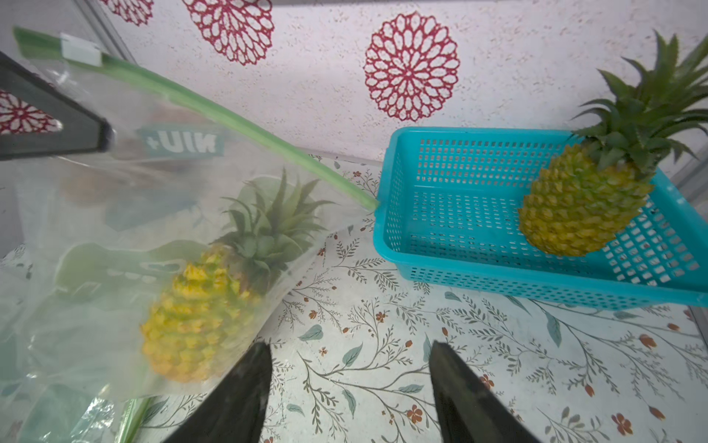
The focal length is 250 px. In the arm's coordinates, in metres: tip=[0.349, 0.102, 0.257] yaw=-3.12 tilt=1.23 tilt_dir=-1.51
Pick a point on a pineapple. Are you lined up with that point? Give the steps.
Pineapple: pixel (588, 194)
Going straight down, the gripper lands at: (375, 431)
Offset right in the image ≈ 0.267 m
Offset up in the image ≈ 0.192 m
Image right, in the arm's axes = (cos(yaw), sin(yaw)) = (cos(-3.12), sin(-3.12)) = (-1.000, -0.022)
Image up, in the arm's axes = (-sin(yaw), cos(yaw)) = (0.022, -1.000)
Move = offset right × image right + offset up × image up = 0.267 × (-1.000, -0.022) + 0.192 × (0.022, -1.000) = (-0.263, -0.198) m
New position = tip + move = (0.349, 0.102) + (-0.263, -0.198) = (0.086, -0.096) m
Distance to move = √((-0.263)² + (-0.198)²) = 0.329 m
Lined up (within 0.02 m)? 0.329 ≥ 0.02, so no
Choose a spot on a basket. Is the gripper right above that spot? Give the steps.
Basket: pixel (458, 177)
Going straight down, the gripper lands at: (375, 431)
Offset right in the image ≈ 0.179 m
Offset up in the image ≈ 0.346 m
Image right, in the arm's axes = (cos(yaw), sin(yaw)) = (cos(-3.12), sin(-3.12)) = (-1.000, -0.022)
Image up, in the arm's axes = (-sin(yaw), cos(yaw)) = (0.022, -1.000)
Move = offset right × image right + offset up × image up = 0.179 × (-1.000, -0.022) + 0.346 × (0.022, -1.000) = (-0.171, -0.350) m
New position = tip + move = (0.349, 0.102) + (-0.171, -0.350) = (0.178, -0.248) m
Distance to move = √((-0.171)² + (-0.350)²) = 0.390 m
Lined up (within 0.02 m)? 0.390 ≥ 0.02, so no
